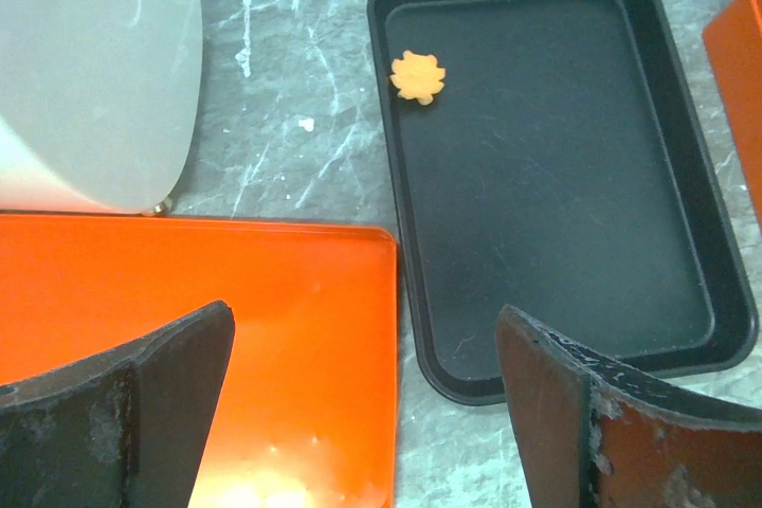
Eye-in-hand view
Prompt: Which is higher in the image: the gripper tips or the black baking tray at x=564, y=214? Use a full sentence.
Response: In the image, the black baking tray at x=564, y=214 appears higher than the gripper tips.

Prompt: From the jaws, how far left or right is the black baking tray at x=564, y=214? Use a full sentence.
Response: Lining my fingers up with the black baking tray takes a sideways move of 146 millimetres to the right.

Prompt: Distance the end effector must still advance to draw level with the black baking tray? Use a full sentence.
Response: The approach-axis offset between the TCP and the black baking tray is 168 millimetres.

